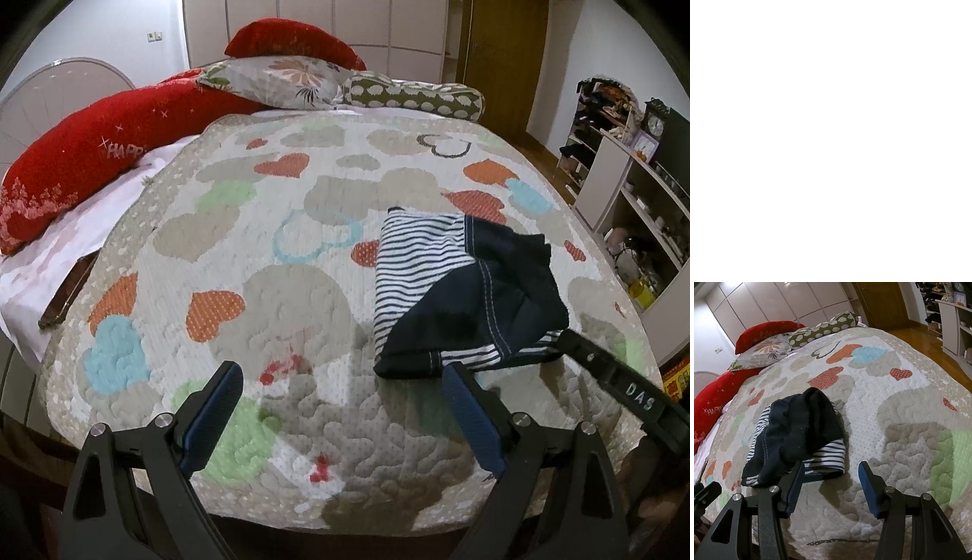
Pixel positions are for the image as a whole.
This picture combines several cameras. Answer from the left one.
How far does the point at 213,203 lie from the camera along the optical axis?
0.333 meters

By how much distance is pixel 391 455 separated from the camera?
158mm

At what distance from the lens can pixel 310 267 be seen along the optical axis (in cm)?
25.3

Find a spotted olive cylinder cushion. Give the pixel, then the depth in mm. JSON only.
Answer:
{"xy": [413, 100], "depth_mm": 591}

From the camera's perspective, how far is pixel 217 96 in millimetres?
537

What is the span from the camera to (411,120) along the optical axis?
0.548 meters

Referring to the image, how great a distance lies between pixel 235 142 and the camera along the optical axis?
1.543ft

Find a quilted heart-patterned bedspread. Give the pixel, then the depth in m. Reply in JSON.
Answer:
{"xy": [268, 241], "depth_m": 0.278}

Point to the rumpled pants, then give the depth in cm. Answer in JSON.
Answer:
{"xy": [453, 293], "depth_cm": 18.0}

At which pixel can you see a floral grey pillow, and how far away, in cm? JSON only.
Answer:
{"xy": [280, 81], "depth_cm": 54.8}

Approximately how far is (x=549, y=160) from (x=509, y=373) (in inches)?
114.47

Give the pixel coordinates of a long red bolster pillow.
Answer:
(103, 163)

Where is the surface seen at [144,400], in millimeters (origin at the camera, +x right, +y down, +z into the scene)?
(-170, 96, 165)

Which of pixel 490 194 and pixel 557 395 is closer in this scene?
pixel 557 395

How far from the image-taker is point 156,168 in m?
0.473

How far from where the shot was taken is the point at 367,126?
0.504 m

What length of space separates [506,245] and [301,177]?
292mm

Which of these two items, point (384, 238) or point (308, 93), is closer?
point (384, 238)

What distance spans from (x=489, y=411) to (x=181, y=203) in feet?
1.439

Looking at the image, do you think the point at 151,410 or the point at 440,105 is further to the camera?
the point at 440,105

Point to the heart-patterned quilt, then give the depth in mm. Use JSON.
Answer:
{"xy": [301, 301], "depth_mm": 228}

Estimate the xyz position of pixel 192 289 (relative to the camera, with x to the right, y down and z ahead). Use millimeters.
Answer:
(-151, 1, 236)

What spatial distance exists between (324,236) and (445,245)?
5.09 inches
